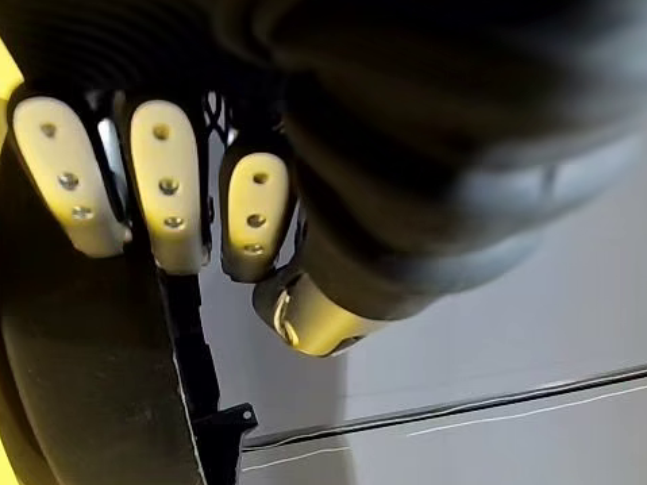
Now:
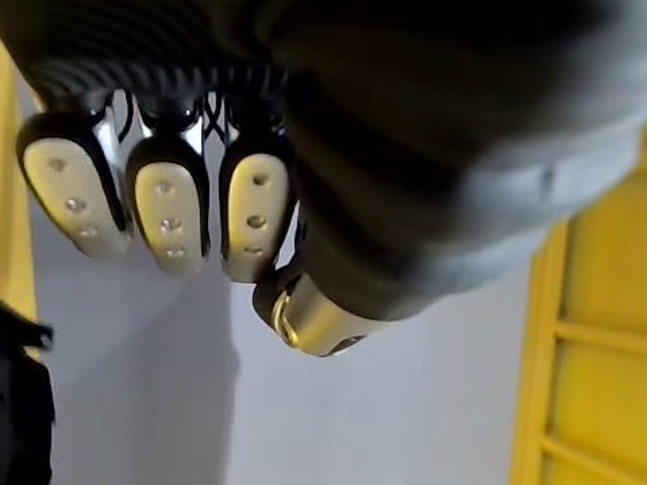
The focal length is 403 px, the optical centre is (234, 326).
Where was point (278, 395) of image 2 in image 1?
hidden
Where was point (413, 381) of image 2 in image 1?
[546, 251]
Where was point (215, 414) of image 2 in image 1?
hidden
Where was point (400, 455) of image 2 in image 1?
[531, 333]
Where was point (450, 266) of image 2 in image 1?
on the gripper
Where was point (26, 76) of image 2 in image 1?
on the gripper
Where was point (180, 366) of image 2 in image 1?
hidden
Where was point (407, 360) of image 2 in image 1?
hidden
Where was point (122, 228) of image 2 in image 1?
on the gripper
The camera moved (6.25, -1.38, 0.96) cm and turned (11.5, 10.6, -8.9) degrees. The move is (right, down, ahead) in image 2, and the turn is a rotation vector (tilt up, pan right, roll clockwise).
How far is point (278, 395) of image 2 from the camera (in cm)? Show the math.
In image 1: hidden, so can't triangulate
Estimated depth ≈ 78.8 cm
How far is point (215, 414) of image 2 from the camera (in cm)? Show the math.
In image 1: hidden, so can't triangulate
Estimated depth ≈ 75.1 cm
